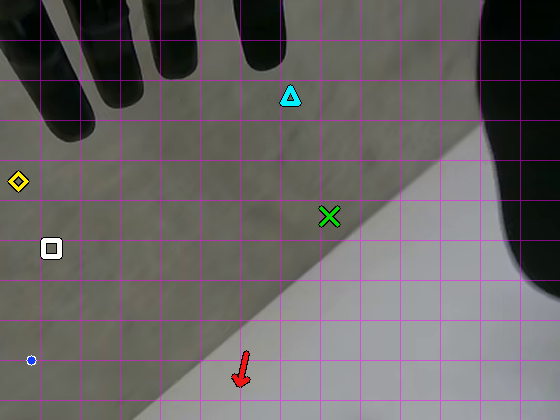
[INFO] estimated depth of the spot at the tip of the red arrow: 553 mm
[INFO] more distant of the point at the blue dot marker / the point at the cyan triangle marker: the point at the cyan triangle marker
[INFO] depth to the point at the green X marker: 775 mm
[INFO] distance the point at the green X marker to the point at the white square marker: 382 mm
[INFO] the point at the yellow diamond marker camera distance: 647 mm
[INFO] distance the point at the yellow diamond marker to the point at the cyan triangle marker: 380 mm
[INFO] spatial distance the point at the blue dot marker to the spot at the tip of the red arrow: 287 mm
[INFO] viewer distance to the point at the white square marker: 658 mm
